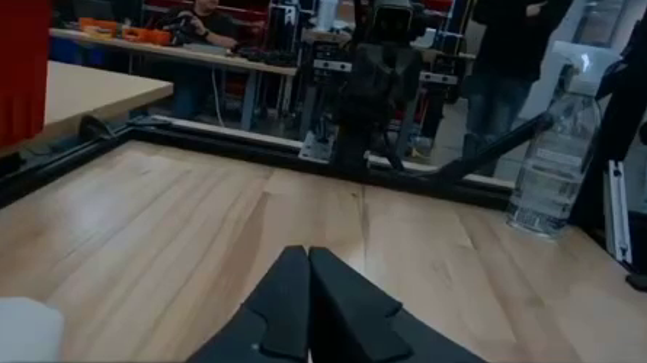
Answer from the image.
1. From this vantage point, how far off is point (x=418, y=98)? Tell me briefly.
The estimated depth of point (x=418, y=98) from the camera is 59.5 cm.
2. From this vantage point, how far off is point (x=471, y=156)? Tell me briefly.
The estimated depth of point (x=471, y=156) from the camera is 80.8 cm.
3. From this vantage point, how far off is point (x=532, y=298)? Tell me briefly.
The estimated depth of point (x=532, y=298) from the camera is 53.4 cm.
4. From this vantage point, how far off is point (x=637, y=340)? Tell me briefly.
The estimated depth of point (x=637, y=340) from the camera is 49.7 cm.
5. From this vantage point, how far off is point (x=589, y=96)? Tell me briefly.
The estimated depth of point (x=589, y=96) from the camera is 68.6 cm.
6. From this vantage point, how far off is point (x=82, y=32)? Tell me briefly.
The estimated depth of point (x=82, y=32) from the camera is 308.9 cm.
